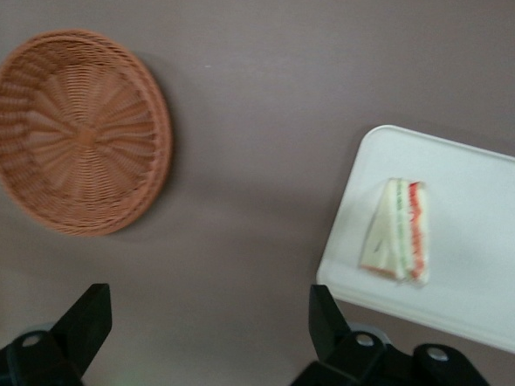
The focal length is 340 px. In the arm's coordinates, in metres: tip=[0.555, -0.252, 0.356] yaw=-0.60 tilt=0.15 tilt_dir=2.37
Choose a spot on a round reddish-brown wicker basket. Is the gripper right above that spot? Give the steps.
Round reddish-brown wicker basket: pixel (79, 130)
Going straight down, the gripper lands at: (263, 183)
Error right in the picture ≈ -0.284 m
Error up in the picture ≈ 0.081 m
Picture right, in the arm's axes = (cos(yaw), sin(yaw)) = (cos(-0.60), sin(-0.60)) = (0.825, -0.565)
Picture up, in the arm's axes = (-sin(yaw), cos(yaw)) = (0.565, 0.825)
Move = error right · picture right + error up · picture up = -0.284 · (0.825, -0.565) + 0.081 · (0.565, 0.825) = (-0.189, 0.227) m
New position = tip + move = (0.555, -0.252) + (-0.189, 0.227) = (0.366, -0.025) m
Distance to move = √((-0.189)² + 0.227²) = 0.295 m
Lined up (within 0.02 m)? 0.295 ≥ 0.02, so no
